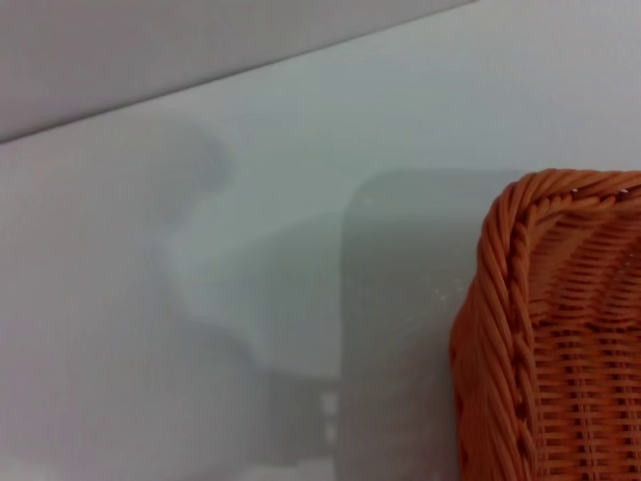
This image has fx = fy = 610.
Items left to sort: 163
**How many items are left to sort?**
There are 163 items left to sort.

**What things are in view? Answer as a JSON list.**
["orange-brown basket", "pale tabletop"]

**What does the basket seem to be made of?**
It seems to be made of woven wicker or a wicker-like plastic.

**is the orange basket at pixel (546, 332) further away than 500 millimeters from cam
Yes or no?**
no

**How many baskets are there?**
There is one basket.

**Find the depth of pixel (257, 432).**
245 millimeters

